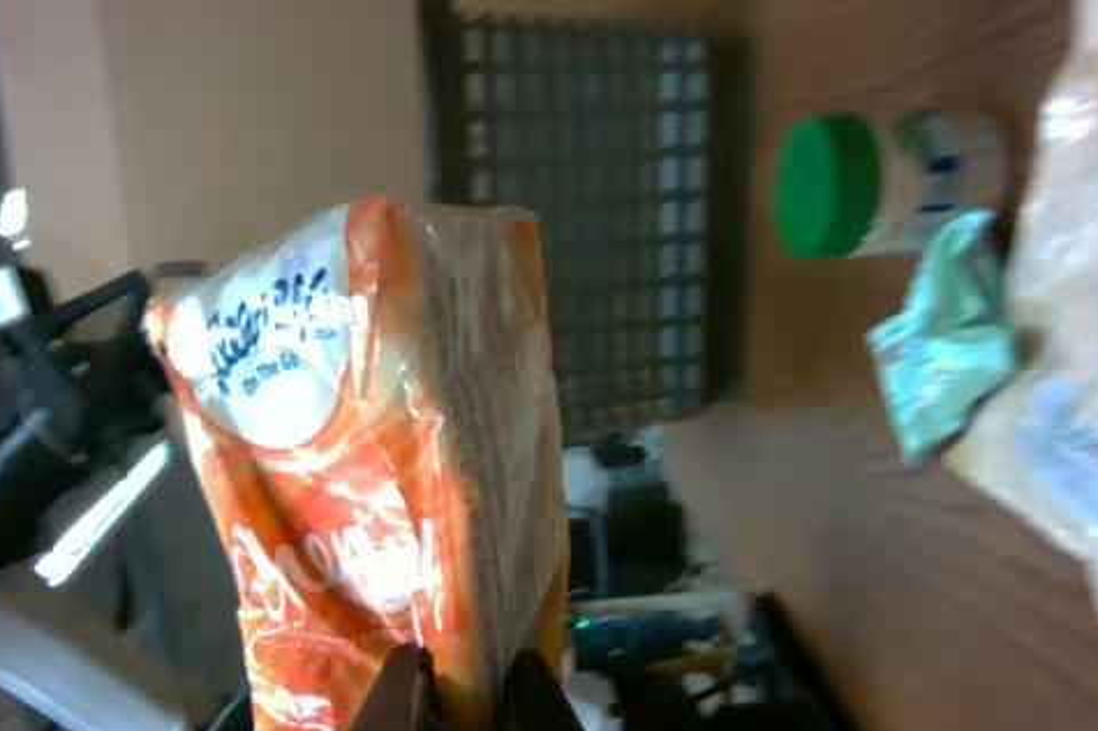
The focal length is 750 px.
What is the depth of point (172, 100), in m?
1.24
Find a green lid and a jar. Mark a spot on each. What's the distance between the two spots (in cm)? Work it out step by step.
Green lid: at (828, 188), depth ≈ 32.8 cm
Jar: at (884, 176), depth ≈ 32.0 cm
Gap in the image plane ≈ 2.1 cm
Depth gap = 32.8 - 32.0 = 0.8 cm
Distance = √(gap in the image plane² + depth gap²) = √(2.1² + 0.8²) = 2.2 cm
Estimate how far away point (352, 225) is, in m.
0.08
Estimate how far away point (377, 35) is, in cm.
111.9
